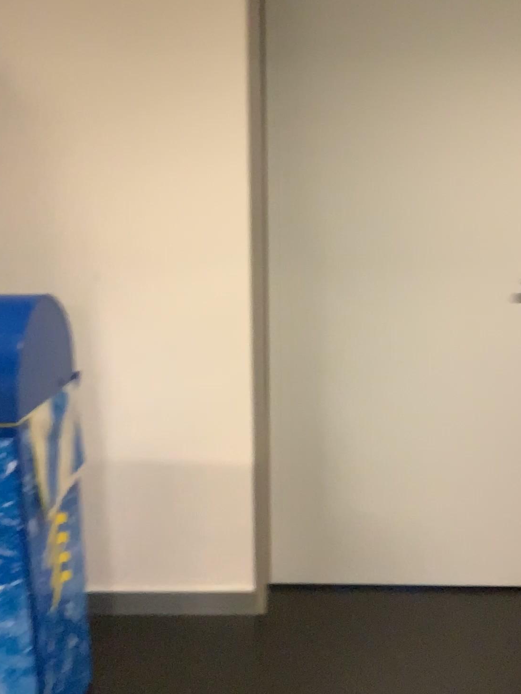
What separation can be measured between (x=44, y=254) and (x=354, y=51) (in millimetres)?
1014

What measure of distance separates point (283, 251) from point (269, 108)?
0.40 m

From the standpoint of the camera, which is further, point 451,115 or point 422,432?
point 422,432

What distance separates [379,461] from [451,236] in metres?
0.72

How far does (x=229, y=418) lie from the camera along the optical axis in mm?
2214

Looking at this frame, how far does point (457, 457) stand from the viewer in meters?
2.36

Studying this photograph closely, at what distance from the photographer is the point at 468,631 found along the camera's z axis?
2.27 meters

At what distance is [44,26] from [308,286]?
0.99 meters

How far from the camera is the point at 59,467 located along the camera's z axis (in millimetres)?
1804

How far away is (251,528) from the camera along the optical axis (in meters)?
2.32

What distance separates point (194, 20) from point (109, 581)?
164 cm

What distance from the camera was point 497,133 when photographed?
6.82 ft

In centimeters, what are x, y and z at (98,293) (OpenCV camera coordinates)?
(-45, -15, 213)

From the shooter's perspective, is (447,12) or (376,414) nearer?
(447,12)

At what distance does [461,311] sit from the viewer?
7.32 feet

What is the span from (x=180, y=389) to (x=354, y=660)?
2.93 ft

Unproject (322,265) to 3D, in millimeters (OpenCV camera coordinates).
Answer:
(181, -239, 2214)

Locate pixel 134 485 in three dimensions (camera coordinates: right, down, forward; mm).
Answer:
(-372, 408, 2292)

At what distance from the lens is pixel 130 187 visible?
80.4 inches

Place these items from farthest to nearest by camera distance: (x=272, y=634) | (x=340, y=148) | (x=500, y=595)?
(x=500, y=595)
(x=272, y=634)
(x=340, y=148)

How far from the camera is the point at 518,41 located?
6.59 feet

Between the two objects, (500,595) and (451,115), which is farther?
(500,595)

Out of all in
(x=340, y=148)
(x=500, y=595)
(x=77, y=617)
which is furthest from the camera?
(x=500, y=595)
